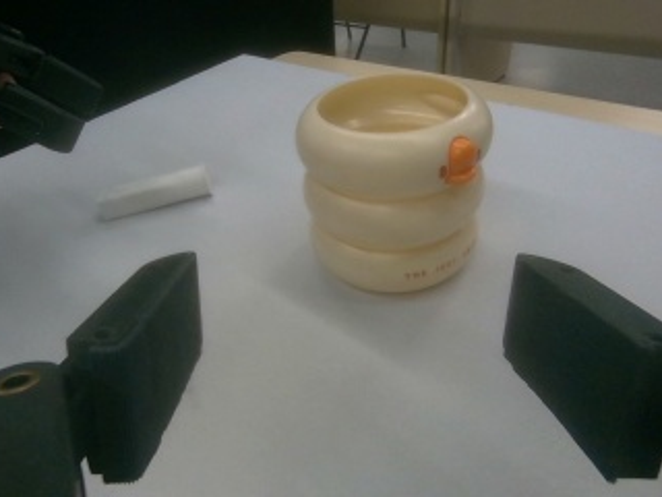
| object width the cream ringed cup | 93 mm |
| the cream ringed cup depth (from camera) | 209 mm |
